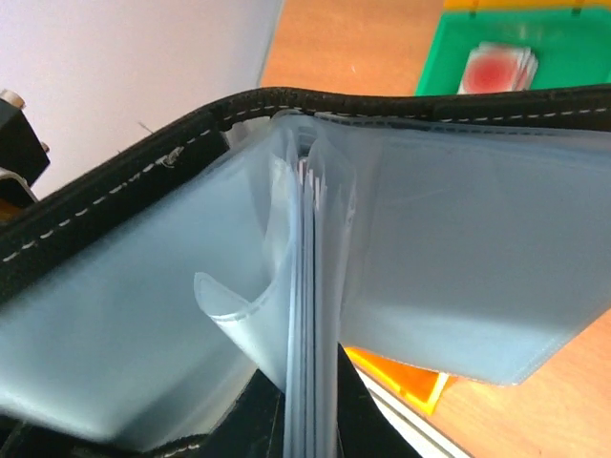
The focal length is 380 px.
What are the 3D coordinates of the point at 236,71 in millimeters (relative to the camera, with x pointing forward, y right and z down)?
(734, -130, -305)

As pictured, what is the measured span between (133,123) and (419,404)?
603 millimetres

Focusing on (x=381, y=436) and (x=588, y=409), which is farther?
(x=588, y=409)

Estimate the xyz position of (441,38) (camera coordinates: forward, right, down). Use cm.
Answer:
(38.8, 14.5, -19.6)

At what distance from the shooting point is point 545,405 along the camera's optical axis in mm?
377

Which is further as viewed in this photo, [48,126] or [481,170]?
[48,126]

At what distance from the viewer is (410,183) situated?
0.333ft

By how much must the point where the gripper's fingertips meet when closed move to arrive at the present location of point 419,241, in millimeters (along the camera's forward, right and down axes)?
(13, 33, -29)

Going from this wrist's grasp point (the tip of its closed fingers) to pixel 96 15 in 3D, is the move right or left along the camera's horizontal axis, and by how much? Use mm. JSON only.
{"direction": "left", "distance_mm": 302}

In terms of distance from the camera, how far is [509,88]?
0.379 meters

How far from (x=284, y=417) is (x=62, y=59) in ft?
2.114

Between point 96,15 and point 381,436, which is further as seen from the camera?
point 96,15

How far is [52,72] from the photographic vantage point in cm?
53.3

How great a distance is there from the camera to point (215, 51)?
2.260ft

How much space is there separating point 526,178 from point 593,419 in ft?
1.265

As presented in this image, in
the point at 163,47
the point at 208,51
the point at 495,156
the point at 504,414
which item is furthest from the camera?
the point at 208,51

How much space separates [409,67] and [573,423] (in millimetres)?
442

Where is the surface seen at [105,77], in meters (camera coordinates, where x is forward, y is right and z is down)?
(0.582, -0.309, -0.233)

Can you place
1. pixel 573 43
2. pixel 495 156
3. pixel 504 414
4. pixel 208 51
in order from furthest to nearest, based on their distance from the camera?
pixel 208 51, pixel 504 414, pixel 573 43, pixel 495 156

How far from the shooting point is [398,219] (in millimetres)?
106

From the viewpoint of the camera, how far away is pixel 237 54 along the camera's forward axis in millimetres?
722

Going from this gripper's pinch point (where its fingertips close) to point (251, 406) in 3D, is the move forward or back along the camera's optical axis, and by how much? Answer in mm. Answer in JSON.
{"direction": "back", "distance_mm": 35}

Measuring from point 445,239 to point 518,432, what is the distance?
403 mm

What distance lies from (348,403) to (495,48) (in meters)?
0.440

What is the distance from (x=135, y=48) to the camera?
59.5cm

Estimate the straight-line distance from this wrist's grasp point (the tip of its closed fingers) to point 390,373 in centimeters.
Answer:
36.1

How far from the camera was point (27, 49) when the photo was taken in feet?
1.654
